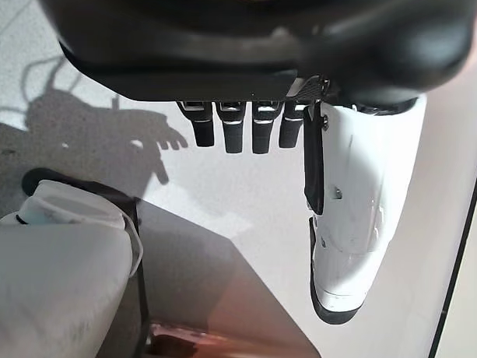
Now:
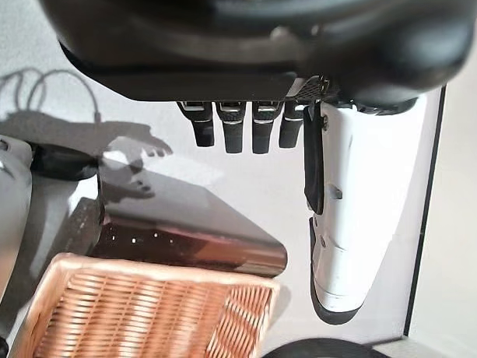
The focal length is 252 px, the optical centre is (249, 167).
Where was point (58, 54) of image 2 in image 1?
hidden
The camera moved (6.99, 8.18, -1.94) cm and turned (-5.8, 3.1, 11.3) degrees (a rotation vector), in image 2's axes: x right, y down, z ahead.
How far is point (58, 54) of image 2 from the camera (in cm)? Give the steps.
In image 1: hidden, so can't triangulate
Depth: about 47.5 cm
